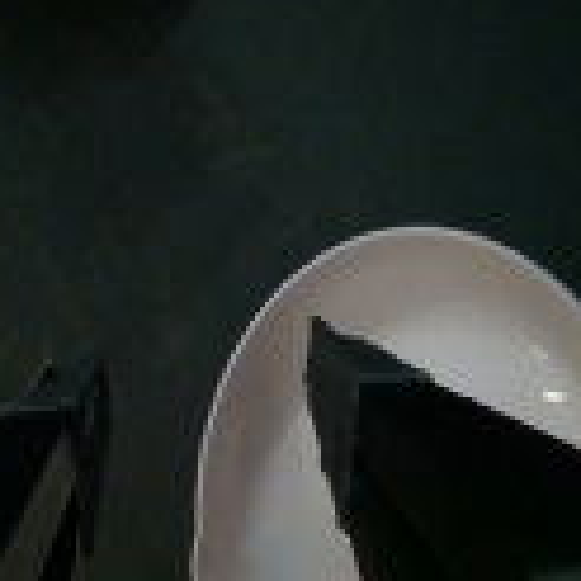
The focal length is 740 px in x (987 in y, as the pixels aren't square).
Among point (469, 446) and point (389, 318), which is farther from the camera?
point (389, 318)

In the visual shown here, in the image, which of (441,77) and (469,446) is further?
(441,77)

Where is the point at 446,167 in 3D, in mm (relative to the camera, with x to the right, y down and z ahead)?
(48, -29, 242)

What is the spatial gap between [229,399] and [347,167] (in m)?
0.07

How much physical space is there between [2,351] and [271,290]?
0.10 metres

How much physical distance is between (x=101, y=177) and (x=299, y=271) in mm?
82

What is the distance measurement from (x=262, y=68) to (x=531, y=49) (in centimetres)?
8.6

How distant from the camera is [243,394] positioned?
22.7 cm

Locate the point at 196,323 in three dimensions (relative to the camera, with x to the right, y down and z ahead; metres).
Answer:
(-0.032, 0.008, 0.245)

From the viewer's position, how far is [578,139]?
23.8 cm

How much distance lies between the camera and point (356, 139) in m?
0.25

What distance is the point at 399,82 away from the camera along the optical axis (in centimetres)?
25.0

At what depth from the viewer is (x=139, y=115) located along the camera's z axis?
0.864 feet

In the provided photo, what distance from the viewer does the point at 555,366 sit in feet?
0.73

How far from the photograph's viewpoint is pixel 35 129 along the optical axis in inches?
10.61

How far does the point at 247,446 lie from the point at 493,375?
0.240 ft

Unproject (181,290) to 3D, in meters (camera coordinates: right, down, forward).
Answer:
(-0.037, 0.000, 0.249)

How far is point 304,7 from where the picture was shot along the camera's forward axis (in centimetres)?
26.1

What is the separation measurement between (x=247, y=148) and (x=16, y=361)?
0.10 meters

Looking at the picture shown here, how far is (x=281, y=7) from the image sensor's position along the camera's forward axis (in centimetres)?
26.2
